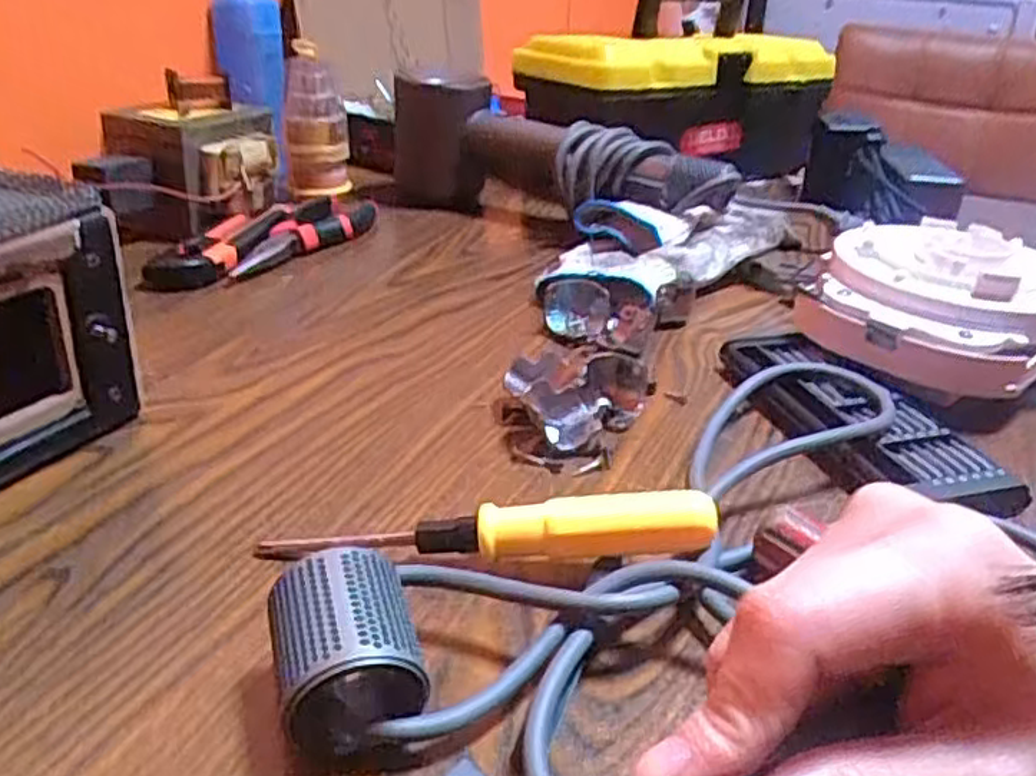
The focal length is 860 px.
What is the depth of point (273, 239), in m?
0.57
